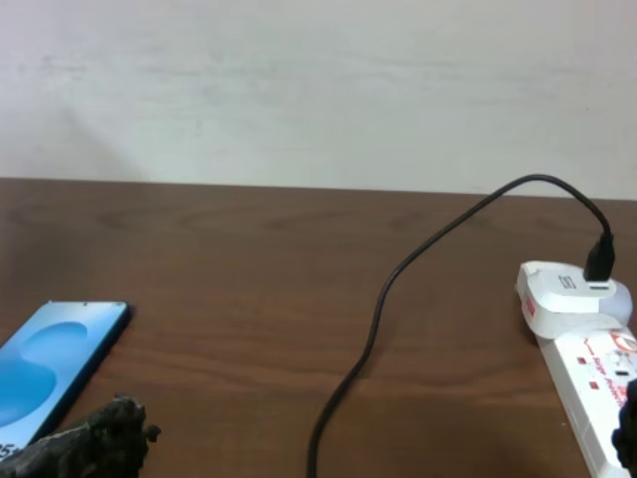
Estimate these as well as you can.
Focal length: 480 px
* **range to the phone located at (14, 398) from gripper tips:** 0.309 m
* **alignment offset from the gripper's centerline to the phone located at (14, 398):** left by 0.225 m, then down by 0.131 m
